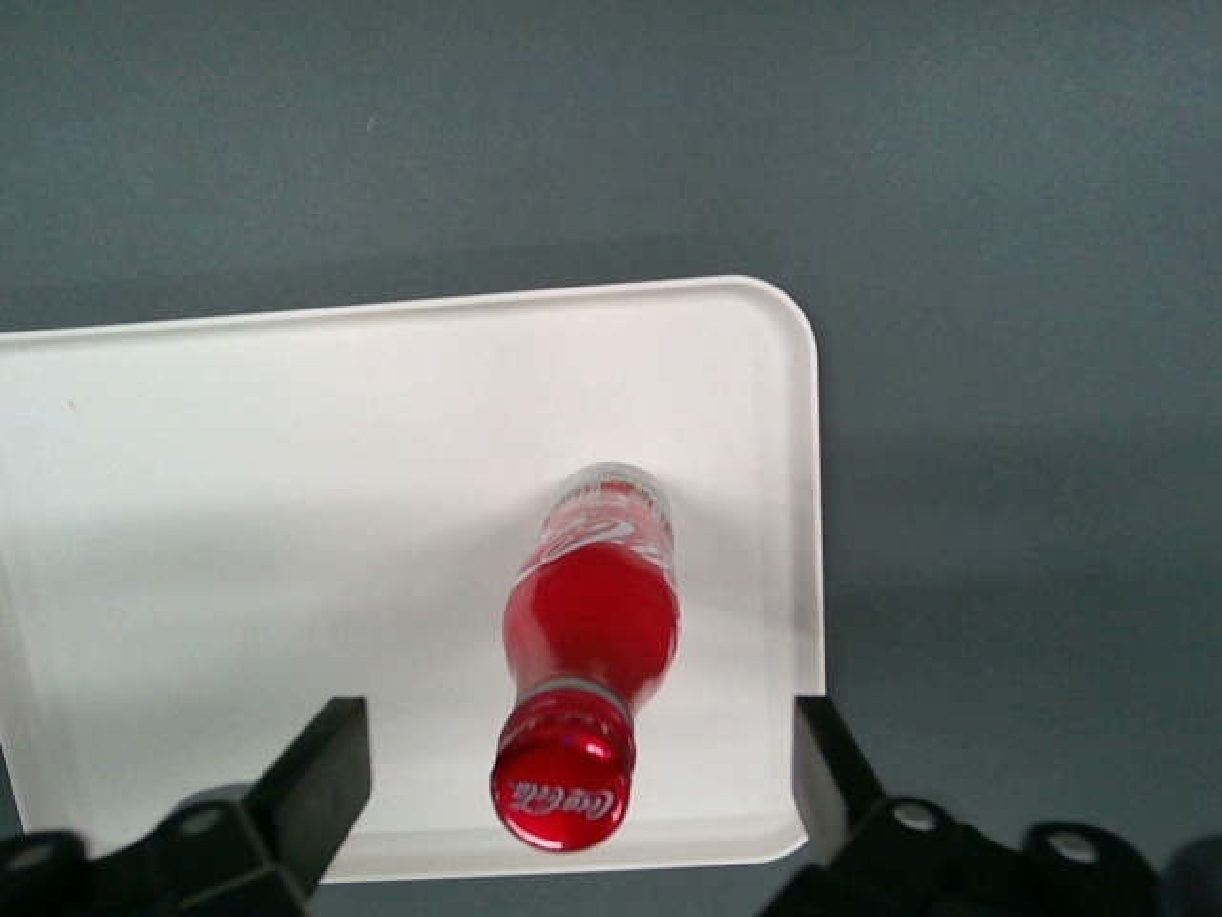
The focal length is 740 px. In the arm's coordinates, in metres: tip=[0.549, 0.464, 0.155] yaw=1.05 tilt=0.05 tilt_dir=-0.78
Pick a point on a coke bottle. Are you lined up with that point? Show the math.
Coke bottle: at (587, 648)
Spot straight below the gripper: (573, 712)
Gap right in the picture: about 0.002 m
Gap up in the picture: about 0.003 m
Picture right, in the arm's axes = (cos(yaw), sin(yaw)) = (cos(1.05), sin(1.05)) = (0.498, 0.867)
Picture up, in the arm's axes = (-sin(yaw), cos(yaw)) = (-0.867, 0.498)
Move = gap right * picture right + gap up * picture up = 0.002 * (0.498, 0.867) + 0.003 * (-0.867, 0.498) = (-0.002, 0.003) m
New position = tip + move = (0.549, 0.464) + (-0.002, 0.003) = (0.547, 0.467) m
Distance to move = sqrt((-0.002)^2 + 0.003^2) = 0.004 m
Lined up (within 0.02 m)? 0.004 < 0.02, so yes
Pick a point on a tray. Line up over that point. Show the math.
Tray: at (230, 518)
Spot straight below the gripper: (573, 712)
Gap right in the picture: about -0.164 m
Gap up in the picture: about 0.001 m
Picture right, in the arm's axes = (cos(yaw), sin(yaw)) = (cos(1.05), sin(1.05)) = (0.498, 0.867)
Picture up, in the arm's axes = (-sin(yaw), cos(yaw)) = (-0.867, 0.498)
Move = gap right * picture right + gap up * picture up = -0.164 * (0.498, 0.867) + 0.001 * (-0.867, 0.498) = (-0.083, -0.142) m
New position = tip + move = (0.549, 0.464) + (-0.083, -0.142) = (0.466, 0.322) m
Distance to move = sqrt((-0.083)^2 + (-0.142)^2) = 0.164 m
Already lined up (within 0.02 m)? 0.164 >= 0.02, so no
